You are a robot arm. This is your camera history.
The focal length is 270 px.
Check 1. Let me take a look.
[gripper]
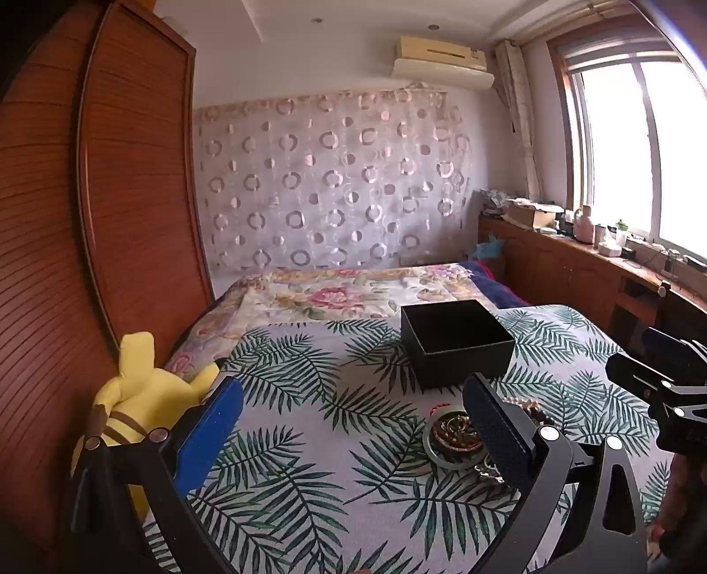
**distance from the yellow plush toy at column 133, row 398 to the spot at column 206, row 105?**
233 centimetres

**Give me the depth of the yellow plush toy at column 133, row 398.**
39 centimetres

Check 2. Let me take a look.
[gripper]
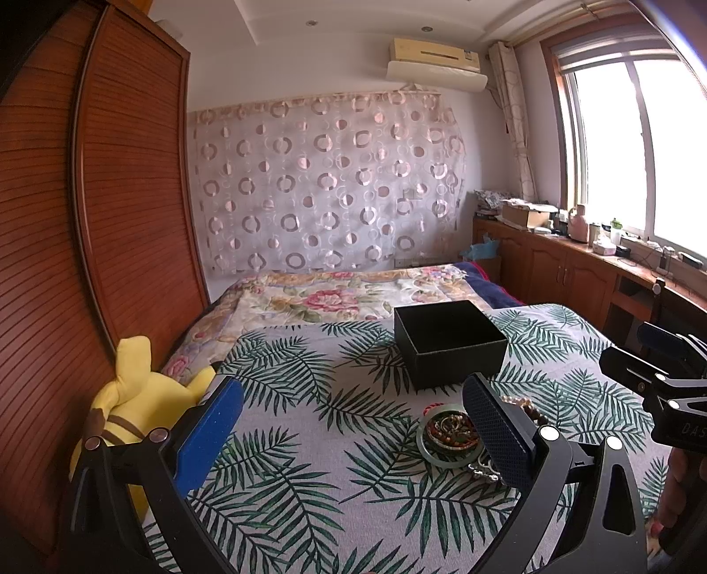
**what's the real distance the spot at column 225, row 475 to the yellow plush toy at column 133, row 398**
38 centimetres

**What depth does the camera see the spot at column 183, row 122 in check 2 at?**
92 centimetres

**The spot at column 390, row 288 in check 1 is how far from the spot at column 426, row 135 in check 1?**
145 centimetres

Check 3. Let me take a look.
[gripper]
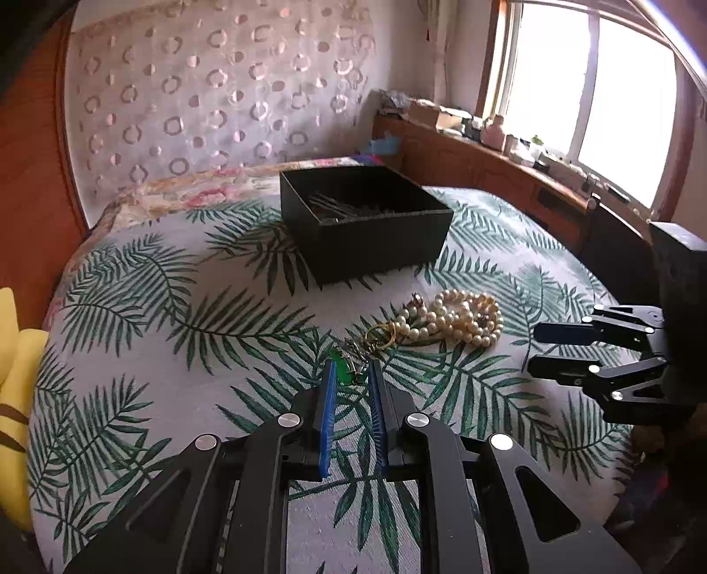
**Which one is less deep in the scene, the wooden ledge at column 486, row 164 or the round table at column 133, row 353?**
the round table

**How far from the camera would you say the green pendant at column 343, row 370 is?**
16 centimetres

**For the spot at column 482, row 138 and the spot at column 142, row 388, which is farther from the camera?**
the spot at column 482, row 138

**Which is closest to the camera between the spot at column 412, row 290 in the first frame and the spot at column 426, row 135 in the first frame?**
the spot at column 412, row 290 in the first frame

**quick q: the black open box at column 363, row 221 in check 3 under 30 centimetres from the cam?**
yes

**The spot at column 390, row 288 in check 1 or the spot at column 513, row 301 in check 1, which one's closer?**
the spot at column 513, row 301 in check 1

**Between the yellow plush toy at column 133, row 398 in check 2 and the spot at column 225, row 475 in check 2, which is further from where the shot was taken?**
the yellow plush toy at column 133, row 398 in check 2

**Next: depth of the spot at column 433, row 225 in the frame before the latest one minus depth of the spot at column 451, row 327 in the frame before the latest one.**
177 centimetres

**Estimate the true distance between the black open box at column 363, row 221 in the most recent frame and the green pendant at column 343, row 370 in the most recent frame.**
10 centimetres

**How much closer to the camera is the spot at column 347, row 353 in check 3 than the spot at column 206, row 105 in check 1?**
142 centimetres

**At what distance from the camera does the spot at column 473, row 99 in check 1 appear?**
174 centimetres

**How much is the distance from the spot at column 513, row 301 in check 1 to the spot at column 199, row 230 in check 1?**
156 centimetres

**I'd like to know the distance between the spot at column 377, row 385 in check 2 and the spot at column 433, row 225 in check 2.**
210 centimetres

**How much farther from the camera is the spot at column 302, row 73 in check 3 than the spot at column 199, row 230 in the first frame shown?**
24 centimetres

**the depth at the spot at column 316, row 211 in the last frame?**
28 centimetres

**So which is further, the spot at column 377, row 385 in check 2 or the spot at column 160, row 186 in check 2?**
the spot at column 160, row 186 in check 2

